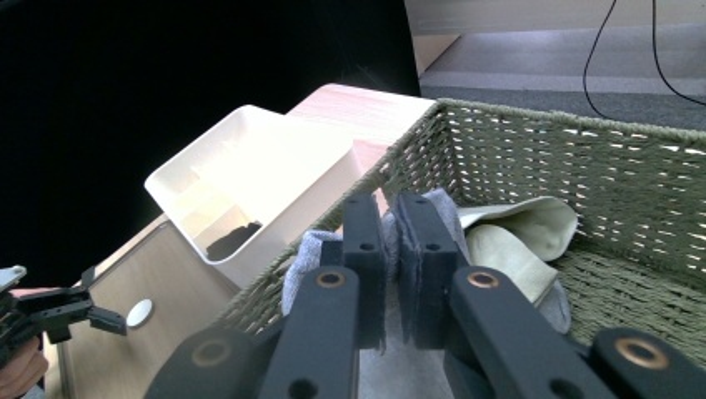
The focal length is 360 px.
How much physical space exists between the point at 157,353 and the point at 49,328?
101 millimetres

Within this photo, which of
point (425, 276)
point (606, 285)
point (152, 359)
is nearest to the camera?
point (425, 276)

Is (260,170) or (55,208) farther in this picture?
(55,208)

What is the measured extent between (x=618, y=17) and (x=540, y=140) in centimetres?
134.0

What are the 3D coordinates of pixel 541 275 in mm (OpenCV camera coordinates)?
(129, 51, 242)

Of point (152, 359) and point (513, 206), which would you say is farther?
point (152, 359)

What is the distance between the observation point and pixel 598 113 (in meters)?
1.272

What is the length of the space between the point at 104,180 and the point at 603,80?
1841 mm

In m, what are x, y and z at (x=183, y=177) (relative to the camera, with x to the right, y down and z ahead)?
(-0.258, -0.034, 0.554)

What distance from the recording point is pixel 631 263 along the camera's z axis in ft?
0.871

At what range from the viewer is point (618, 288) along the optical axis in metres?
0.257

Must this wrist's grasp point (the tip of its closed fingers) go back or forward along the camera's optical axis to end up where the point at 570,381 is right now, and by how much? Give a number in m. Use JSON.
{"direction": "back", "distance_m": 0.065}

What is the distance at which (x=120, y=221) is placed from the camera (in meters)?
1.263

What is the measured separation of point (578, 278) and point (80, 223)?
140.3 cm

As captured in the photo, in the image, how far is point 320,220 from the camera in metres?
0.257

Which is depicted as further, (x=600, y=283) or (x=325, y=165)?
(x=325, y=165)

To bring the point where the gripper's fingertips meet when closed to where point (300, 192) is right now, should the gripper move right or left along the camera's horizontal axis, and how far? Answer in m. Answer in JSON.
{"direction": "left", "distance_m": 0.060}

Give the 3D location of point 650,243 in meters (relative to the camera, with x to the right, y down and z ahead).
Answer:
(0.209, 0.031, 0.251)

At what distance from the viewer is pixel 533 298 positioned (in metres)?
0.239

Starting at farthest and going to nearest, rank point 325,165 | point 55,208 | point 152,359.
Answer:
1. point 55,208
2. point 325,165
3. point 152,359

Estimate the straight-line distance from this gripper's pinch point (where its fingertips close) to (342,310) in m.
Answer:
0.052

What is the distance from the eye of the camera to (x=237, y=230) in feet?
1.188

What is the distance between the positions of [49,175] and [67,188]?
62mm

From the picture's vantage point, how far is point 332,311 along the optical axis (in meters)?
0.062

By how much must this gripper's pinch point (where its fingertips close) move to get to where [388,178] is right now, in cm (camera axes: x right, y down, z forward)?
(2.1, -2.4, 17.7)

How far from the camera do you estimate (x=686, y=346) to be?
0.222 metres

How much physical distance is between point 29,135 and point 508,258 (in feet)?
4.292
